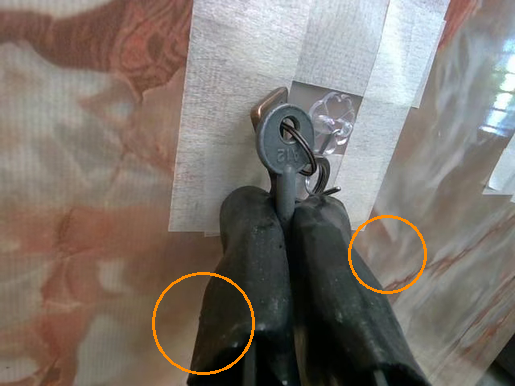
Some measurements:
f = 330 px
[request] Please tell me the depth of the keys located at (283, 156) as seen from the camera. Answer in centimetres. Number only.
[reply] 9.5
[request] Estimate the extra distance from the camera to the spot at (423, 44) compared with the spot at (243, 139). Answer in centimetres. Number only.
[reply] 2.0
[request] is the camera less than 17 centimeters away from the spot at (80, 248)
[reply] Yes
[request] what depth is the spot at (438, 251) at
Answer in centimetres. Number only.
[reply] 22.8
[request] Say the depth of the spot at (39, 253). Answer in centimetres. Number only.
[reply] 8.8
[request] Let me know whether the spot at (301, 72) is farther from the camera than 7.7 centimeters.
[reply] Yes
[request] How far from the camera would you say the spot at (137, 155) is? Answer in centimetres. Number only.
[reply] 8.9
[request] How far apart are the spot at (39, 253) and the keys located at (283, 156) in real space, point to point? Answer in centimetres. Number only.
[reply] 7.2
